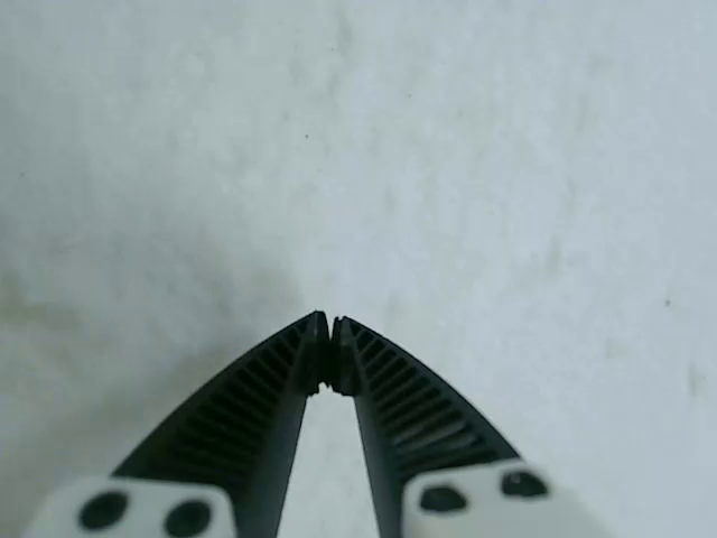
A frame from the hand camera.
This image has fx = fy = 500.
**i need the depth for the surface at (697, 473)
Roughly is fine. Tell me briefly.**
24 centimeters or so.

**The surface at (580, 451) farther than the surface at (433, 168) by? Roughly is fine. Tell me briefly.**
Looks like 3 centimeters.

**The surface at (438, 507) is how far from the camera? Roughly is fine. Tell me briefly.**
Around 8 centimeters.

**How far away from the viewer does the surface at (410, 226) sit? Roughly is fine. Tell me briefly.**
17 centimeters.

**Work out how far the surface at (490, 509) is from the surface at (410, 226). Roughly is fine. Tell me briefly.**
Best guess: 11 centimeters.

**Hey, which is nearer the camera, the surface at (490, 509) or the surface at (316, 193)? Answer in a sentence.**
The closer one is the surface at (490, 509).

